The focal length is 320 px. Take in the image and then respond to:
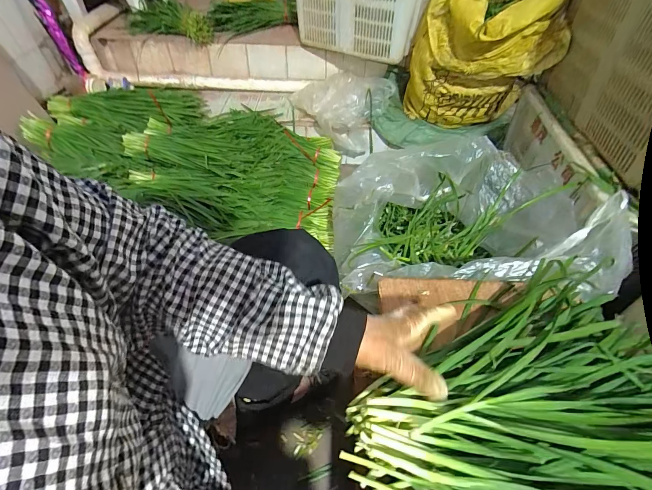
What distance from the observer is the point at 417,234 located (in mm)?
796

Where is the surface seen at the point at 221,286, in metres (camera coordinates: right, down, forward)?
(-0.096, 0.038, 0.295)

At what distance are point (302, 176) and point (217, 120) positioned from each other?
43.7cm

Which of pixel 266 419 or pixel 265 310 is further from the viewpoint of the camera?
pixel 266 419

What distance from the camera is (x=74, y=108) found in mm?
1143

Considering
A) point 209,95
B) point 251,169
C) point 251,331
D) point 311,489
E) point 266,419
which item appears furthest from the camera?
point 209,95

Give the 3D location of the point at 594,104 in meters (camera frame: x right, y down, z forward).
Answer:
(0.571, -0.299, 0.683)

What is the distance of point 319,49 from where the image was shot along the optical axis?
1.217m

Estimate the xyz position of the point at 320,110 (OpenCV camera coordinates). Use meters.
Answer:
(-0.018, -0.464, 1.113)

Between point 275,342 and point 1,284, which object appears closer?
point 1,284

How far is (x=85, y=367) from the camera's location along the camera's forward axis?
0.177m

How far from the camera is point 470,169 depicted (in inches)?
30.24

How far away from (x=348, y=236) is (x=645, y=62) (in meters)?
0.624

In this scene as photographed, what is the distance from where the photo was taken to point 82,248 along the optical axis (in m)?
0.203

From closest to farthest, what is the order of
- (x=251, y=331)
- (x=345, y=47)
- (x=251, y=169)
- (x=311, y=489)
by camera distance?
1. (x=251, y=331)
2. (x=311, y=489)
3. (x=251, y=169)
4. (x=345, y=47)

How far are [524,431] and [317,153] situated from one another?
92.9 centimetres

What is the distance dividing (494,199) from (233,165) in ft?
2.447

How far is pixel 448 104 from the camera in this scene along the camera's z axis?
3.314 feet

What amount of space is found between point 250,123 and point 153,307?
0.990m

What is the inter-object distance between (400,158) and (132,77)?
1.291 meters

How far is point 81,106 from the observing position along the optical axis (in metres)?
1.150

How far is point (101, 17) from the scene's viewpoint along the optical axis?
4.695ft

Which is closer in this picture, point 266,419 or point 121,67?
point 266,419
